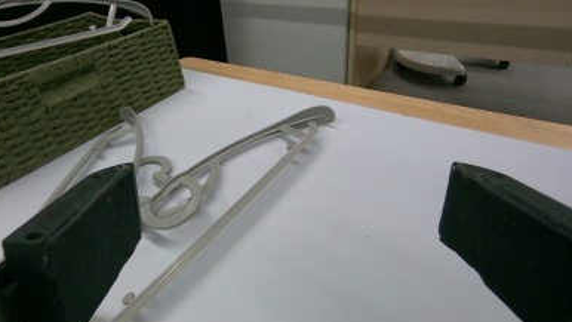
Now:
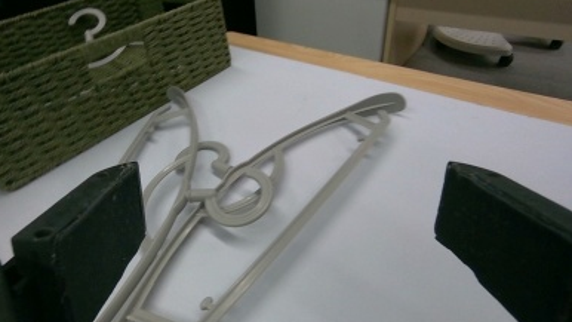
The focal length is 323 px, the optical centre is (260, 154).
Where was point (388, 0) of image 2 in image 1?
[348, 26]
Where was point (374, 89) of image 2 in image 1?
[311, 104]
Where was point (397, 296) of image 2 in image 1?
[305, 282]
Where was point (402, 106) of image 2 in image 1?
[332, 117]
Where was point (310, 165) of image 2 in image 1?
[244, 173]
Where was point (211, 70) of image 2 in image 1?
[164, 92]
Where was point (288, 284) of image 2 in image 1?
[209, 278]
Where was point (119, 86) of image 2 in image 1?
[70, 108]
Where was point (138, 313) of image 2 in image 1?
hidden
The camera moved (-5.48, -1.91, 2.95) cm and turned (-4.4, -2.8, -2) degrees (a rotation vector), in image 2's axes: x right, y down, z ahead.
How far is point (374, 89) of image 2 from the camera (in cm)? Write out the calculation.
Match in image 1: (311, 104)
Lens distortion: small
With the camera's turn undone = (311, 104) rotated by (4.4, 2.8, 2) degrees = (330, 80)
Parallax in x = 330 - 374 = -44 px
Pixels from centre = 330 - 260 = 70 px
Depth = (focal length · move right - pixels from centre · move ahead) / parallax = (323 · (-5.48) - 70 · 2.95) / (-44) = (-1770.04 - 206.5) / (-44) = -1976.54 / (-44) = 44.9 cm
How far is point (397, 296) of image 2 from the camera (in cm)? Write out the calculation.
Match in image 1: (305, 282)
Lens distortion: small
With the camera's turn undone = (305, 282) rotated by (4.4, 2.8, 2) degrees = (316, 257)
Parallax in x = 316 - 397 = -81 px
Pixels from centre = 316 - 260 = 56 px
Depth = (focal length · move right - pixels from centre · move ahead) / parallax = (323 · (-5.48) - 56 · 2.95) / (-81) = (-1770.04 - 165.2) / (-81) = -1935.24 / (-81) = 23.9 cm
